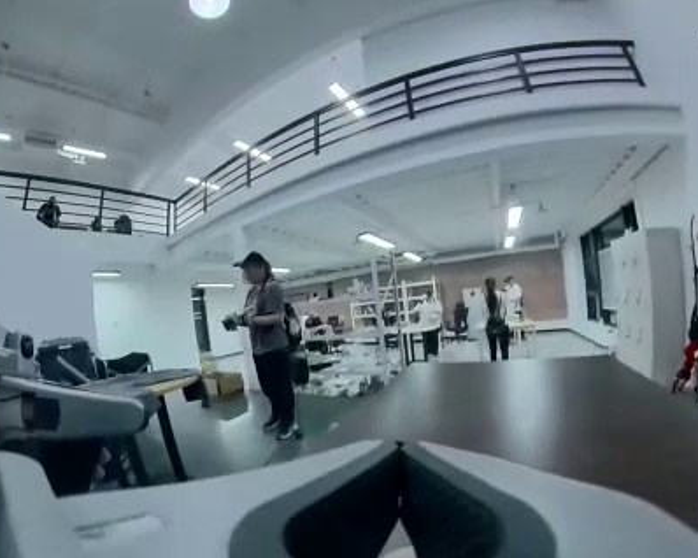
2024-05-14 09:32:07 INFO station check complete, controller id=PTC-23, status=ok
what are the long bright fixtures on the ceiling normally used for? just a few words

lighting up the room

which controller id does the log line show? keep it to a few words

PTC-23

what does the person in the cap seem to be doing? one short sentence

they're standing and holding something in their hands.

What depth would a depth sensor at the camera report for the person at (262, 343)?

2.28 m.

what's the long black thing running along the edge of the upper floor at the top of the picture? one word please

railing

